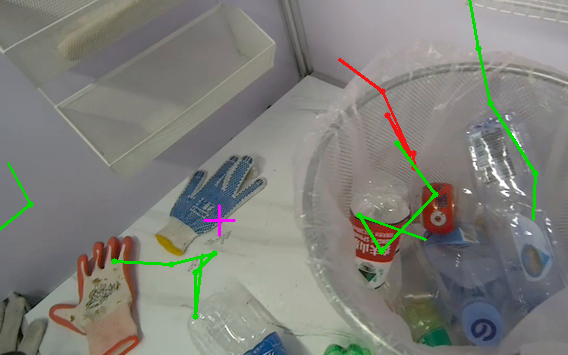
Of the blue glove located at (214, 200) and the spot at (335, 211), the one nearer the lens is the spot at (335, 211).
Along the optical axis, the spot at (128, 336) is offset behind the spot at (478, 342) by 0.286 m.
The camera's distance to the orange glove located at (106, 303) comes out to 0.604 m.
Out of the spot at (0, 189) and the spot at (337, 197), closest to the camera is the spot at (337, 197).
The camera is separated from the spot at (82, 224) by 0.710 m.
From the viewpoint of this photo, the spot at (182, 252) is 0.637 m away.
